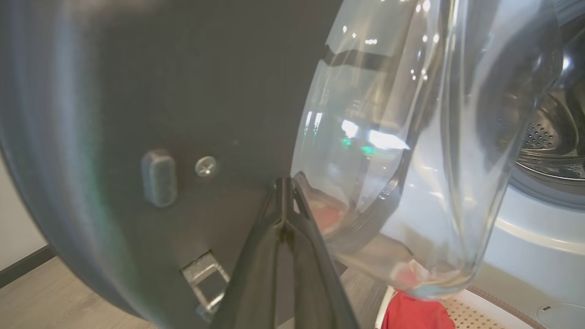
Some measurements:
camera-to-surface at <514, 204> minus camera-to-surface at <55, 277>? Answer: around -0.154 m
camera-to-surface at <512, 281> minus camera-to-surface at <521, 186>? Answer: around 0.068 m
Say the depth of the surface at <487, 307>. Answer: around 0.393 m
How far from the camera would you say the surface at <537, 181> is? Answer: around 0.361 m
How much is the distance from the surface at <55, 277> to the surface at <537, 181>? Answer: around 1.081 m
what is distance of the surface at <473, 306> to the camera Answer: around 0.408 m
